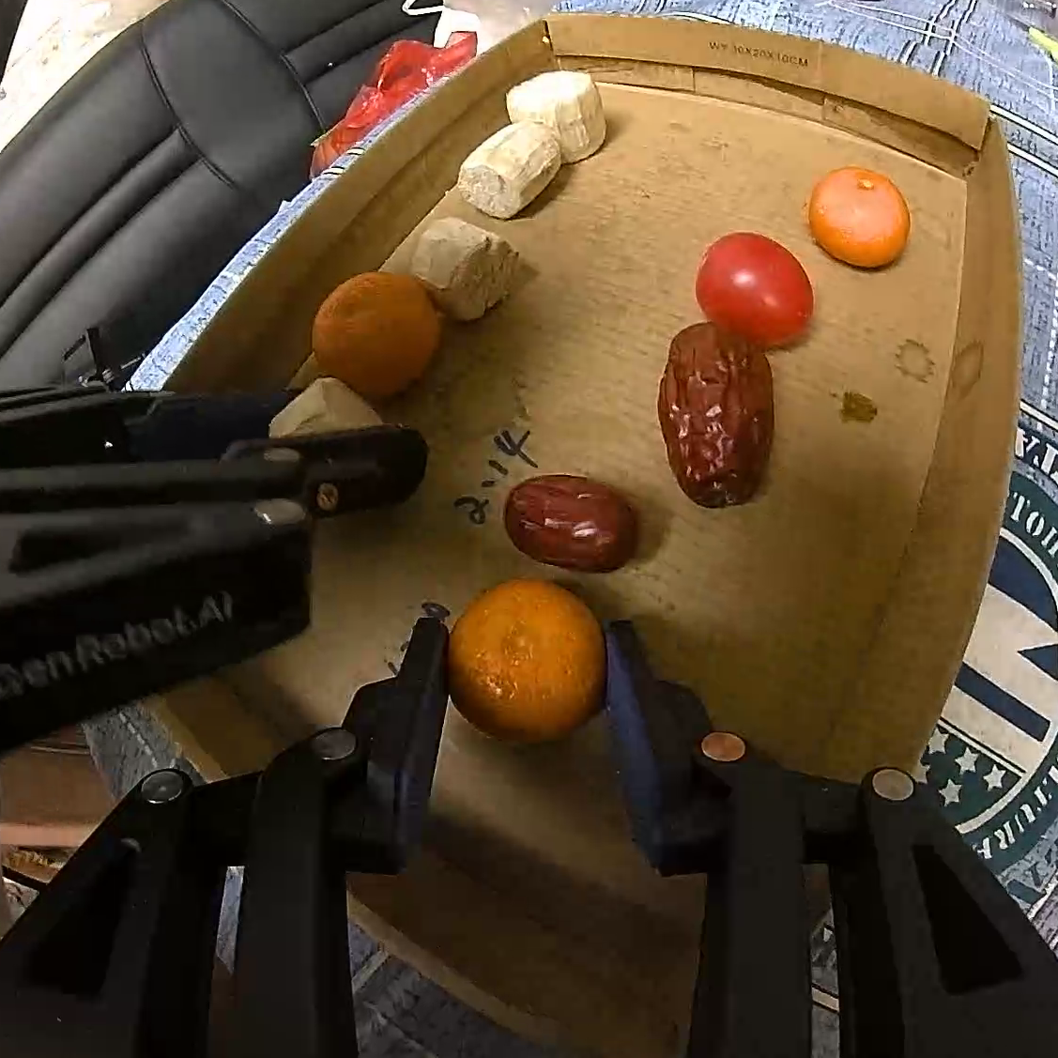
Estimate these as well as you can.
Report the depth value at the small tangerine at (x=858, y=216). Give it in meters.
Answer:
0.134 meters
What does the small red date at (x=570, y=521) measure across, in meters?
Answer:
0.021 meters
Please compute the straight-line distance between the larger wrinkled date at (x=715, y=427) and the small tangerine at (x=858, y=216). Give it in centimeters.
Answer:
8.9 centimeters
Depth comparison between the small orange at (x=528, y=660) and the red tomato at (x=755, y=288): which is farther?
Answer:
the red tomato
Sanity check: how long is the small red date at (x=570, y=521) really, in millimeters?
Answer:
31 millimeters
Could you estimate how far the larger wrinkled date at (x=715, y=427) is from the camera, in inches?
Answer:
4.7 inches
